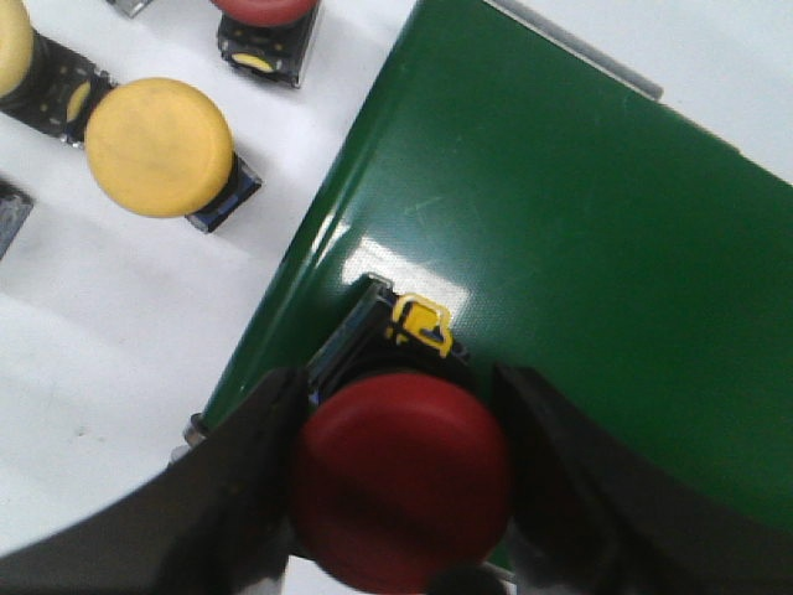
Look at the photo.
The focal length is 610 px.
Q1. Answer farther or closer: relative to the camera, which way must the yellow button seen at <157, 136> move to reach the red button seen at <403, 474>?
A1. Closer

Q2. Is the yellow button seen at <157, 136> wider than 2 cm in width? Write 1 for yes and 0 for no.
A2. 1

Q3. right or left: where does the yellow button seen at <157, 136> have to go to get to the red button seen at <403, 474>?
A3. Right

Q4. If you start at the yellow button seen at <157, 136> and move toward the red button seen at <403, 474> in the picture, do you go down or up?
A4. Down

